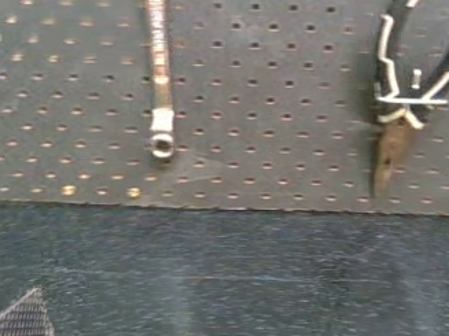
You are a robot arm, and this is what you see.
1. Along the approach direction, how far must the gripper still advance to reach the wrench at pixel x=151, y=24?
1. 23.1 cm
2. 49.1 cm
1
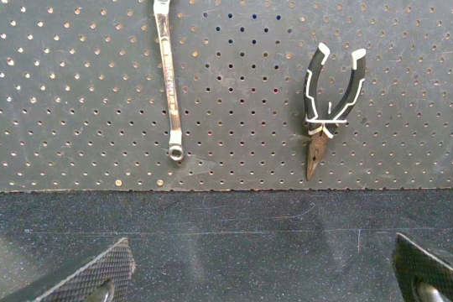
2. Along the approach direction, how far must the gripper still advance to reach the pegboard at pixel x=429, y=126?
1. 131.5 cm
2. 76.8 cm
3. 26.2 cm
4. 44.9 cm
3
